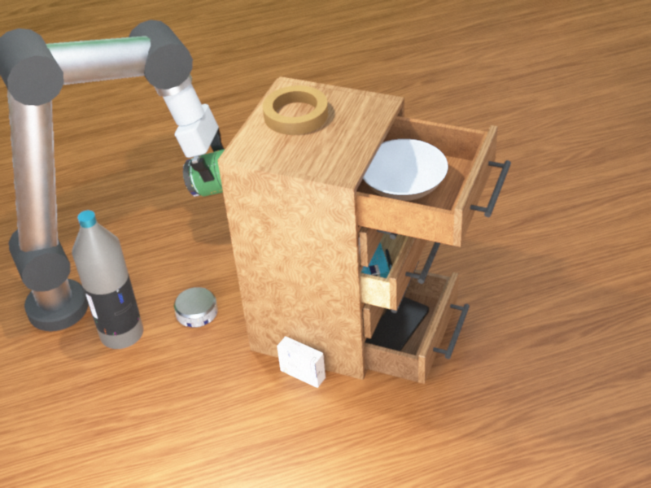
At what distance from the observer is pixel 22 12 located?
291.4cm

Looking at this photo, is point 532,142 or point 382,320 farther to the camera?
point 532,142

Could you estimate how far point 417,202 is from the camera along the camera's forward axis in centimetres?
160.4

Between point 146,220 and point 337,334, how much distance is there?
64.2 cm

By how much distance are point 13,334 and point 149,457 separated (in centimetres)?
44.0

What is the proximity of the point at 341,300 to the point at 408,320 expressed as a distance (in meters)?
0.248

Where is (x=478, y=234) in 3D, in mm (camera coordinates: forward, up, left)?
(2088, 20, -328)

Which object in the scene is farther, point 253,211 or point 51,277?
point 51,277

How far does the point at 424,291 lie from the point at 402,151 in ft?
1.247

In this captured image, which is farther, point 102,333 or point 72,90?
point 72,90

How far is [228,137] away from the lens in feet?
7.866

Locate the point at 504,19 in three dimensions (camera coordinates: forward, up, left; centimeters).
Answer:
(272.3, 63.0, -50.0)

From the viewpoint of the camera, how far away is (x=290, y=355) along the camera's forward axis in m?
1.791

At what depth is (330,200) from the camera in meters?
1.535

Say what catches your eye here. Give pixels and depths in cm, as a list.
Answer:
- bowl (406, 169): 166.0 cm
- can (195, 307): 193.3 cm

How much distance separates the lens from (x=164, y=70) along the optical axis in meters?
1.796

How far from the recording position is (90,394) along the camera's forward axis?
6.013 ft

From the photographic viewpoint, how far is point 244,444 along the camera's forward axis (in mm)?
1728
